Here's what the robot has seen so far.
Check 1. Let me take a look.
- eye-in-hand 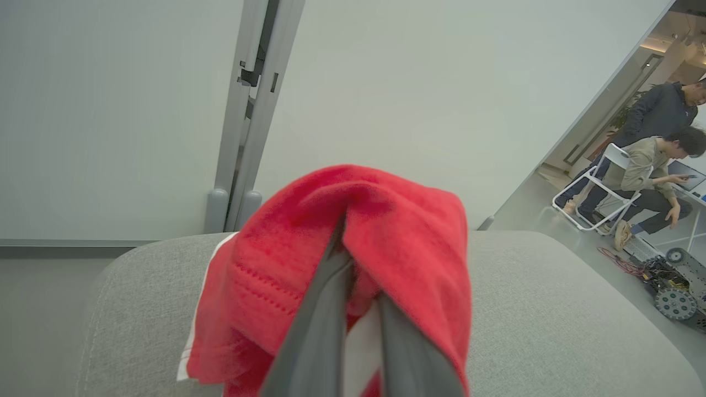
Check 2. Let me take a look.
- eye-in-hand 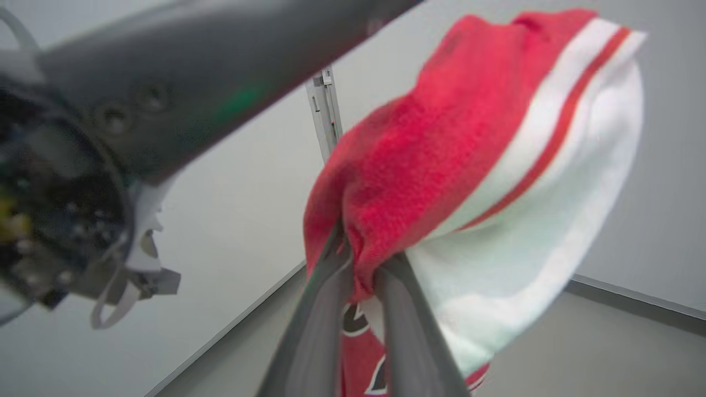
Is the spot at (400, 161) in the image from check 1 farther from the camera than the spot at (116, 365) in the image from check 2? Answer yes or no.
Yes.
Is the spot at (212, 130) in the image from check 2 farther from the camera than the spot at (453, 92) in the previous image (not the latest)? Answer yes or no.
No.
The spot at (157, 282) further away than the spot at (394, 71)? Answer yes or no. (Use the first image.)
No.
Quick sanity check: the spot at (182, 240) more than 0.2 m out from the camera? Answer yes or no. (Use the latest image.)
Yes.
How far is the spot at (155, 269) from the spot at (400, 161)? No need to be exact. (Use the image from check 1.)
About 0.57 m.
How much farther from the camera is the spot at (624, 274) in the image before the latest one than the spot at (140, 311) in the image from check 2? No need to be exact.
1.44 m.
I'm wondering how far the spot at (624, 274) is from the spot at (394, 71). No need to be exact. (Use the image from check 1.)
About 2.46 m.
